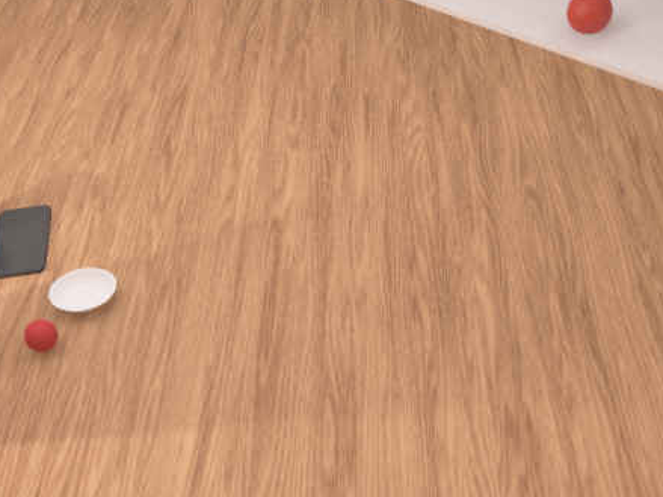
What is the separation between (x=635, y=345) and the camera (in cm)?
115.5

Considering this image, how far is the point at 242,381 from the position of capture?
1.141 m

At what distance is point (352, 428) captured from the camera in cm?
107.5

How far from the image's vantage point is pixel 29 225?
1400 mm

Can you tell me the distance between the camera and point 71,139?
1598mm

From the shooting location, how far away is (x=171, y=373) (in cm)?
115.7

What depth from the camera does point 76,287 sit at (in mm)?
1289

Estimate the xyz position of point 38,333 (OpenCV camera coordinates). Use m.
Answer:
(-0.347, 0.100, 1.175)

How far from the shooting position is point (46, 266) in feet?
4.373

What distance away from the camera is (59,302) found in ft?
4.132
